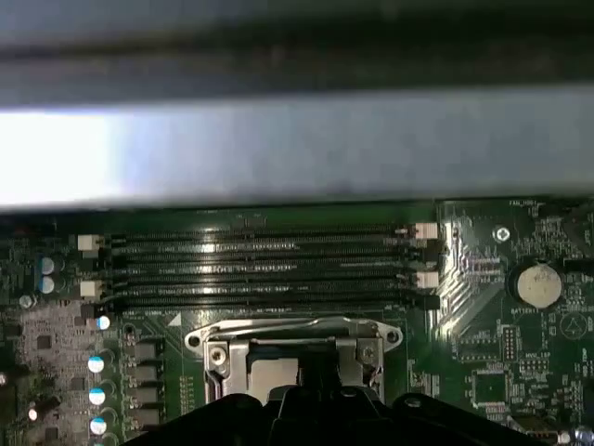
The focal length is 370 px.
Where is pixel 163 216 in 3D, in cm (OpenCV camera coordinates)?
(-6.2, -0.5, 17.6)

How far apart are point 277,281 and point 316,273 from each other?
0.73 inches

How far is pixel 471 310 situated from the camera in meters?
0.172

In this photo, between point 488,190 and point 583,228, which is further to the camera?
point 583,228

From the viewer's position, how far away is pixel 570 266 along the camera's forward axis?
169mm

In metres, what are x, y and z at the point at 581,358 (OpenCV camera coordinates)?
(0.134, 0.061, 0.170)

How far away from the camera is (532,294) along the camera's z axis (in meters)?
0.165

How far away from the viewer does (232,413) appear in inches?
3.94

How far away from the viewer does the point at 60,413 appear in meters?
0.178

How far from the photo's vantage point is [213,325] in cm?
17.5

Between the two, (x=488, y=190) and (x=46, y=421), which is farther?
(x=46, y=421)

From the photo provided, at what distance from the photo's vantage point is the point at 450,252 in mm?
172

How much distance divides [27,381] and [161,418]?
7.0cm

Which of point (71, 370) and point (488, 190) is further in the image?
point (71, 370)

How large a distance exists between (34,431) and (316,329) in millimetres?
147

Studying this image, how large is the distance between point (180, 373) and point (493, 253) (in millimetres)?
159

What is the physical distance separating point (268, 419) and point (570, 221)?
0.161 m

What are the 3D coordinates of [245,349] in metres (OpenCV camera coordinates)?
(-0.023, 0.056, 0.169)

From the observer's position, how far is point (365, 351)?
6.60 inches

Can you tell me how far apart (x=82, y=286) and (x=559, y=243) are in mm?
217

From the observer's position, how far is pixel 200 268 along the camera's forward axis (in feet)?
0.572
